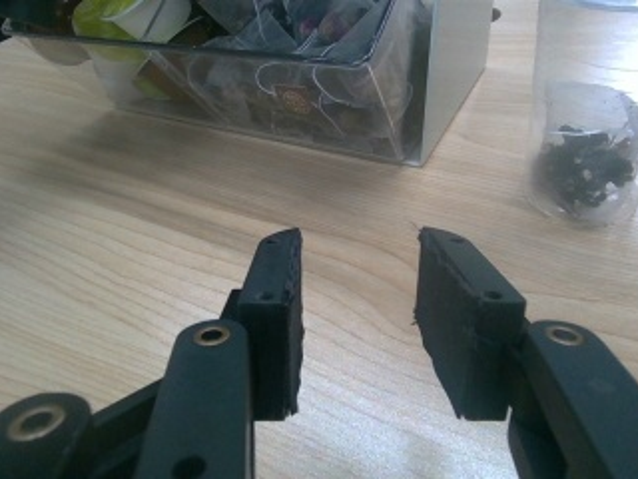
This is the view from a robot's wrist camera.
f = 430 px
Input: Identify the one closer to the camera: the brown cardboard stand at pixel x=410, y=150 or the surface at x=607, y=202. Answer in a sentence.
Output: There isn't a brown cardboard stand in this view.
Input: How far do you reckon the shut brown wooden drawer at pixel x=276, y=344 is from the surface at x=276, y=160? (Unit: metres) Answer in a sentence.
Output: I can't spot any shut brown wooden drawer.
